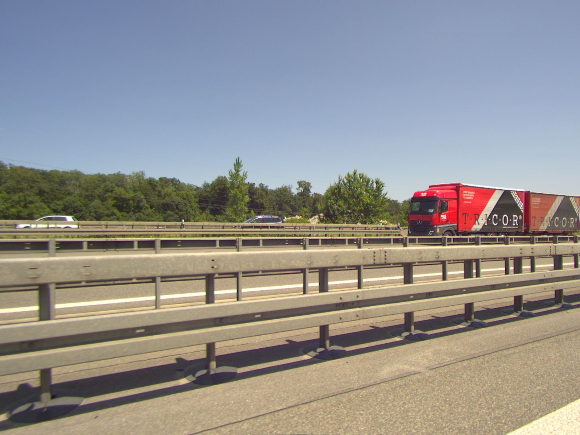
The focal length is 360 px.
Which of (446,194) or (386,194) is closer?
(446,194)

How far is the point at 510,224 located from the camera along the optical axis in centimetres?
2703

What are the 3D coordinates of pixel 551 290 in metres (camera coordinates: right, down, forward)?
(4.94, 1.33, 6.57)

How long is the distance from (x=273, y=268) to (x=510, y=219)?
28.9 metres

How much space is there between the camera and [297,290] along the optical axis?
7828mm

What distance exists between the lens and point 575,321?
17.3 ft

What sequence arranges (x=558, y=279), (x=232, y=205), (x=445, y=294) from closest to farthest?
(x=445, y=294), (x=558, y=279), (x=232, y=205)

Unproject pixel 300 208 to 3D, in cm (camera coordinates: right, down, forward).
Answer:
(132, -109, 4500)

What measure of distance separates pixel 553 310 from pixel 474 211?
20755 millimetres

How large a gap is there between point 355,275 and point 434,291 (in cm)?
524

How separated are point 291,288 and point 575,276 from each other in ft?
17.4

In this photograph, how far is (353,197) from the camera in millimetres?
47103

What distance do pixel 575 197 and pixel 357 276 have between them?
32.5 meters

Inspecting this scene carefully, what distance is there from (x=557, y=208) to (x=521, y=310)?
3105 cm

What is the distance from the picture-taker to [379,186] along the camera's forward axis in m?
48.1

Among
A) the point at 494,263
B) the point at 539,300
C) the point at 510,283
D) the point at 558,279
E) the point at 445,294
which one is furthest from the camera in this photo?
the point at 494,263

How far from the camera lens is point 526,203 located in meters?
28.0

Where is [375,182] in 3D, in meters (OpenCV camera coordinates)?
(11.54, -4.54, 47.98)

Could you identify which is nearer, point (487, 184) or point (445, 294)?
point (445, 294)

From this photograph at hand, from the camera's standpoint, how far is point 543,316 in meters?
5.54

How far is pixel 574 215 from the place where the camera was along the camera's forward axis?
3142cm

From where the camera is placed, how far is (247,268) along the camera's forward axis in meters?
3.43

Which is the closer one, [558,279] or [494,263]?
[558,279]
